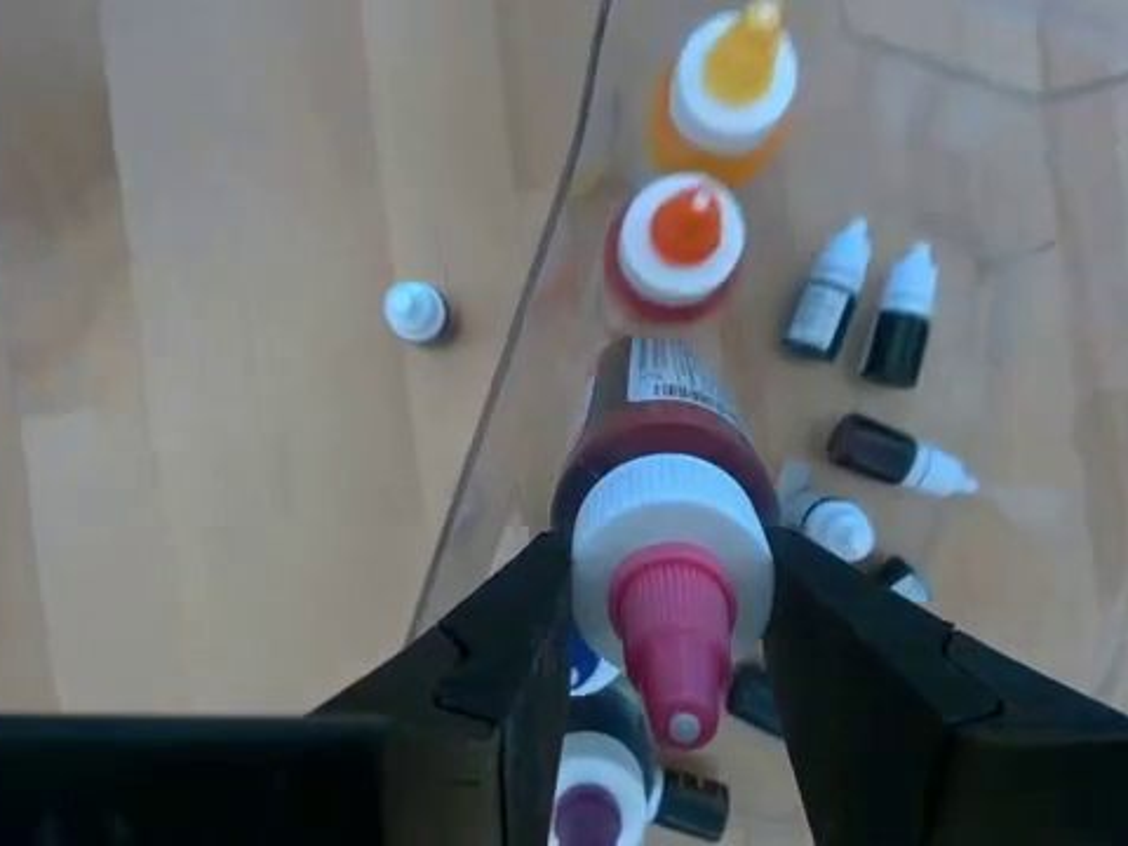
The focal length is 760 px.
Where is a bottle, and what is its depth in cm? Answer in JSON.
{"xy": [903, 325], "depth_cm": 25.4}
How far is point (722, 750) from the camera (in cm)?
27.2
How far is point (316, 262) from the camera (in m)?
0.27
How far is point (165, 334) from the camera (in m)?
0.27
